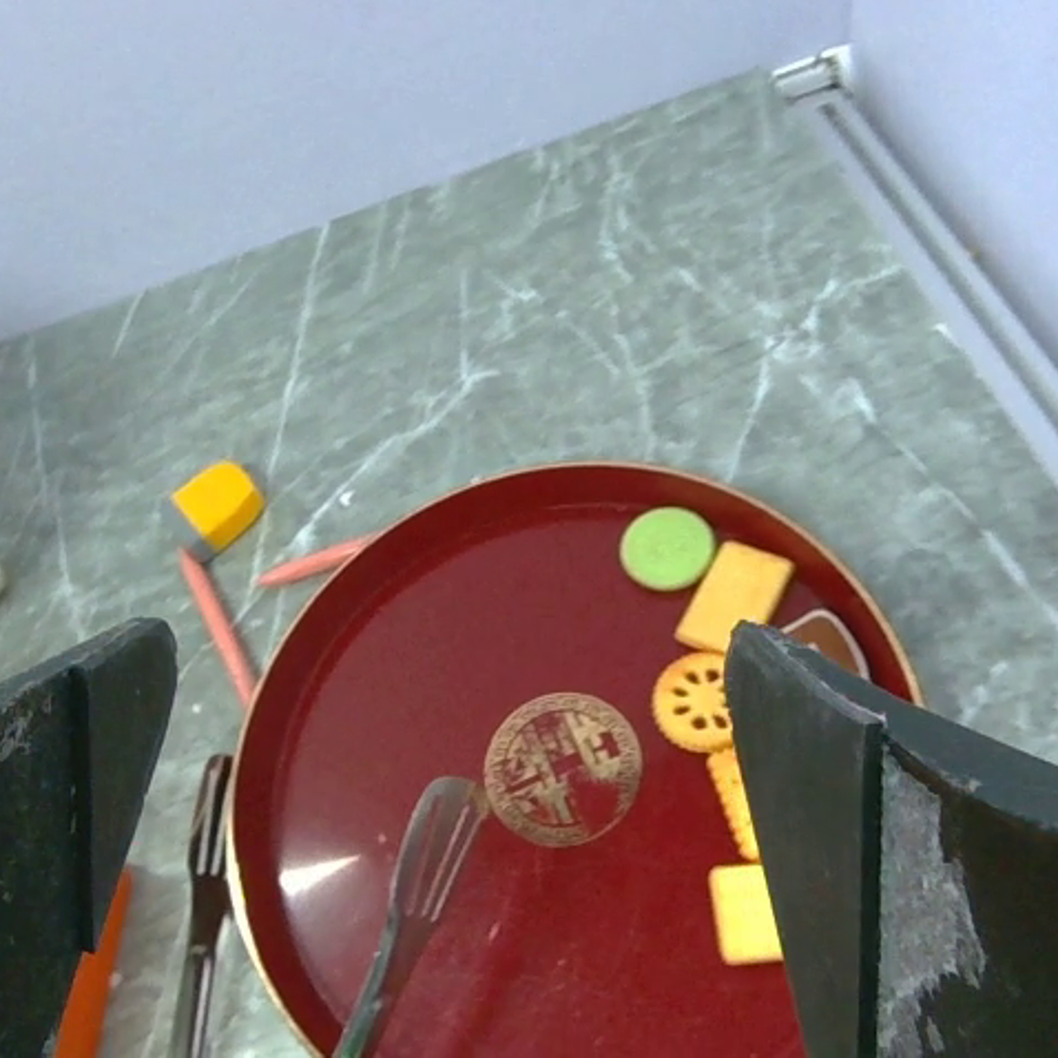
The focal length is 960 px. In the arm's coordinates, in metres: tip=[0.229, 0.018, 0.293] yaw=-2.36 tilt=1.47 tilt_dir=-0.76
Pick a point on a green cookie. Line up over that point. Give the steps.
Green cookie: at (665, 550)
Spot straight below the gripper: (673, 959)
Offset right in the image: about 0.015 m
Offset up in the image: about 0.182 m
Image right, in the arm's axes = (cos(yaw), sin(yaw)) = (cos(-2.36), sin(-2.36)) = (-0.710, -0.704)
Image up, in the arm's axes = (-sin(yaw), cos(yaw)) = (0.704, -0.710)
Move = offset right * image right + offset up * image up = 0.015 * (-0.710, -0.704) + 0.182 * (0.704, -0.710) = (0.117, -0.140) m
Target = tip + move = (0.229, 0.018) + (0.117, -0.140) = (0.346, -0.122) m
Distance to move = sqrt(0.117^2 + (-0.140)^2) = 0.182 m
Lined up to begin with (within 0.02 m)? 0.182 >= 0.02, so no
